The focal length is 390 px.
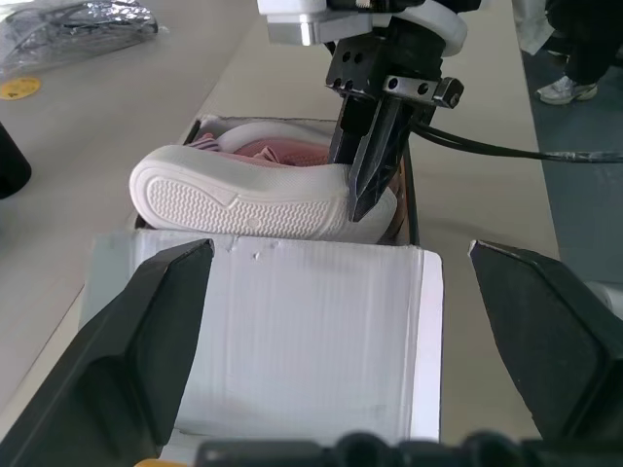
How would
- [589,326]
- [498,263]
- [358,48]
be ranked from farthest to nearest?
[358,48] → [498,263] → [589,326]

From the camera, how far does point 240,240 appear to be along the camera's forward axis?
0.220m

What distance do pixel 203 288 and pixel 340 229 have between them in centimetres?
14.9

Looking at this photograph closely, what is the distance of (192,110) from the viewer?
422 millimetres

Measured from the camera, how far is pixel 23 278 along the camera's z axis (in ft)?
0.984

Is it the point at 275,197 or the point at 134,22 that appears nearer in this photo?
the point at 275,197

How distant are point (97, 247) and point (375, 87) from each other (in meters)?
0.190

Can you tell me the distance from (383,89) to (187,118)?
0.281 m

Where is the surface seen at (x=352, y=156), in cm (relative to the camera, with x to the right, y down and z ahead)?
(2.7, -5.1, 24.4)

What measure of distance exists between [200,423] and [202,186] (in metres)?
0.136

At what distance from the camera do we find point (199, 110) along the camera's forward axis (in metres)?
0.422

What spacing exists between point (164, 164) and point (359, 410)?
0.579 ft

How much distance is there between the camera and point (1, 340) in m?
0.271

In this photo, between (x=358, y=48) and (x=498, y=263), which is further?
(x=358, y=48)

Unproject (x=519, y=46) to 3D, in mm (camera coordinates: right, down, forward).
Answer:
(270, -247, 488)

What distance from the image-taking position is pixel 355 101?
22.1 centimetres

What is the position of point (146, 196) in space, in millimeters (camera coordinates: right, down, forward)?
(-99, -24, 230)

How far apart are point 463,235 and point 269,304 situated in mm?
185

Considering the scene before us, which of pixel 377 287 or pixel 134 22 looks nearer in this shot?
pixel 377 287

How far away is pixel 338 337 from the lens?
210 mm

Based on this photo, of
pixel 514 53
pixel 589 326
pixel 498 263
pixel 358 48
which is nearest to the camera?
pixel 589 326

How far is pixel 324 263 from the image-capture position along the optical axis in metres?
0.213

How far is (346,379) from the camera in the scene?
0.683ft
